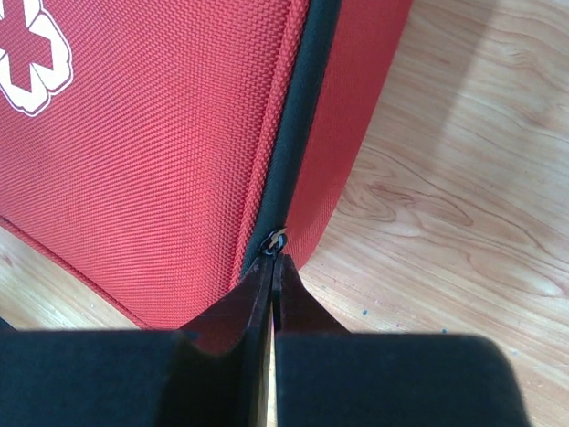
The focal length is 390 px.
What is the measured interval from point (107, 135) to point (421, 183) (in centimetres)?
14.4

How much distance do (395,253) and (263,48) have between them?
0.147 metres

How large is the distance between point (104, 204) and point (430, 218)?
152 mm

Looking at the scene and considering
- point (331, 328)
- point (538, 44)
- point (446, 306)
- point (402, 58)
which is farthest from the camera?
point (446, 306)

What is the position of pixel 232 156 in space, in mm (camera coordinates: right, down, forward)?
(-16, -17, 119)

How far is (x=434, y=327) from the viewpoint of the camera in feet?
0.721

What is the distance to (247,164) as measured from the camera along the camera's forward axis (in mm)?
118

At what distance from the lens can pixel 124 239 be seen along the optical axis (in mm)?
155

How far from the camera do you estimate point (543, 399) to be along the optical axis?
0.202 m

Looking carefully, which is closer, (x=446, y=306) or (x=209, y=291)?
(x=209, y=291)

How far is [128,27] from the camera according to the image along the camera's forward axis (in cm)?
12.0

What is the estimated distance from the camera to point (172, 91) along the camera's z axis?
0.120m

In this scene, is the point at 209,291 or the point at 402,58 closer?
the point at 209,291

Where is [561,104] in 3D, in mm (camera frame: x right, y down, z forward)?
(114, -45, 158)

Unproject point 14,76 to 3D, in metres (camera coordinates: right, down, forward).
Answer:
(-0.107, -0.054, 0.155)

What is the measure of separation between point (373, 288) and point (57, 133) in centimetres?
17.6

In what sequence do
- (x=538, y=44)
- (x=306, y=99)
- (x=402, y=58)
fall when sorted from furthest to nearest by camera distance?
(x=402, y=58) > (x=538, y=44) > (x=306, y=99)

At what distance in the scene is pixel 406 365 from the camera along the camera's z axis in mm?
32

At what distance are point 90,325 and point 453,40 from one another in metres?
0.411

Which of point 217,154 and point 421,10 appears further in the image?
point 421,10

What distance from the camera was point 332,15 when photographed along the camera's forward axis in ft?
0.318

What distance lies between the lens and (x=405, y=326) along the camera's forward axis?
9.00 inches

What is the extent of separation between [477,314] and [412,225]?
2.31 inches
